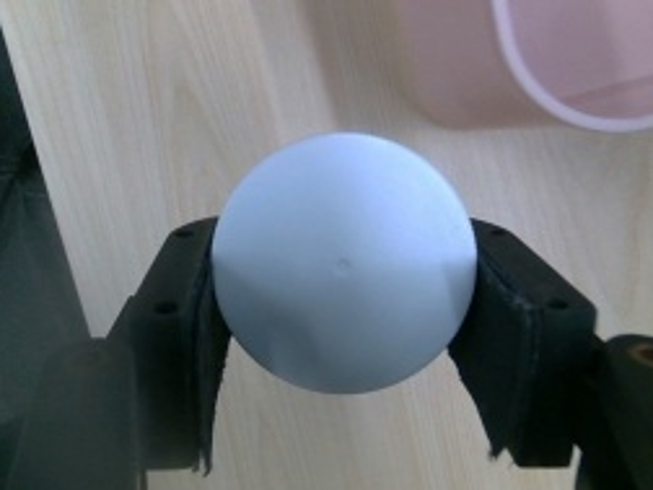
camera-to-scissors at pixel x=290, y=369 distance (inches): Not in frame
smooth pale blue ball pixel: x=340, y=260
